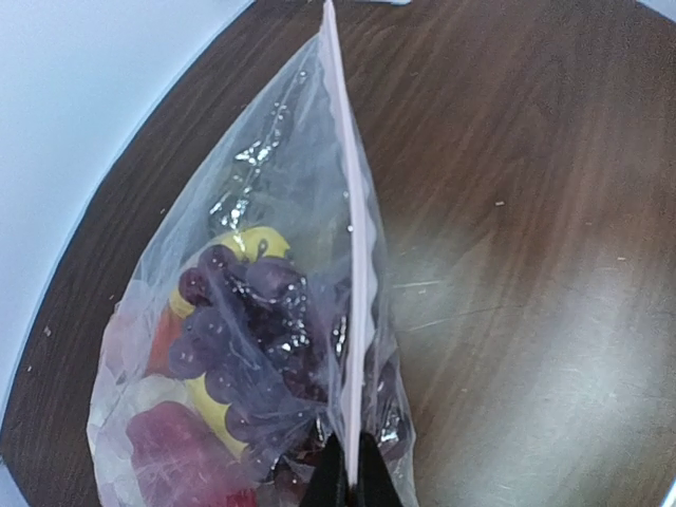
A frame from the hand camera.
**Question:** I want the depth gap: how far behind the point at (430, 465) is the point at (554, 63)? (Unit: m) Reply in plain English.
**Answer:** About 0.064 m.

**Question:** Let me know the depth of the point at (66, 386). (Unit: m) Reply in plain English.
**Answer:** Roughly 0.317 m.

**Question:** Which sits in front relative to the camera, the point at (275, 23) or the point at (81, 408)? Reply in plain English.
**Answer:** The point at (81, 408) is closest.

